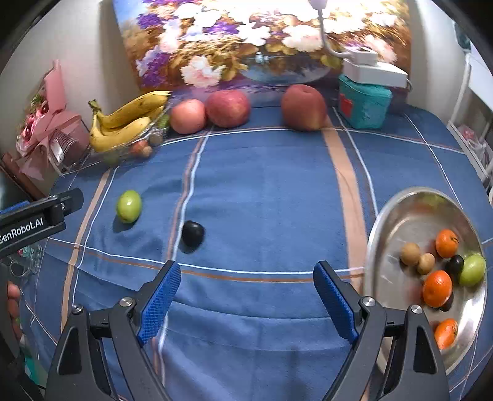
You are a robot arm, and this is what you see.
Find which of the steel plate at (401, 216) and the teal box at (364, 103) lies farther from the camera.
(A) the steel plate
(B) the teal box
B
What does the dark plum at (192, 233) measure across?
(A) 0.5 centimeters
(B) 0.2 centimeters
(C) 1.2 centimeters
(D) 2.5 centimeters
D
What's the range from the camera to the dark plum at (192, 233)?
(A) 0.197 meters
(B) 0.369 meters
A
